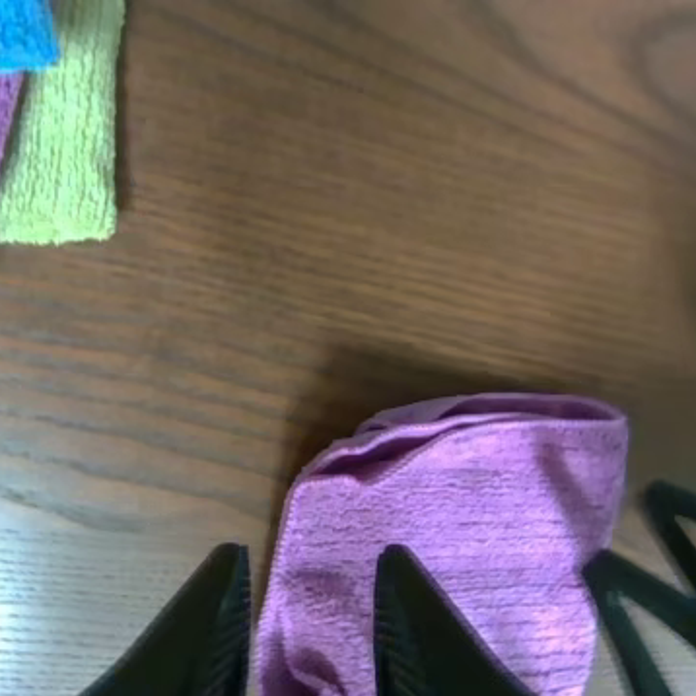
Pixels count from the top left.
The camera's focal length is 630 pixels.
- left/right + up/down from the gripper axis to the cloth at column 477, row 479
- 0.071m to the right, then 0.092m down.
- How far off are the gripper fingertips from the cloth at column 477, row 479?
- Around 0.184m.
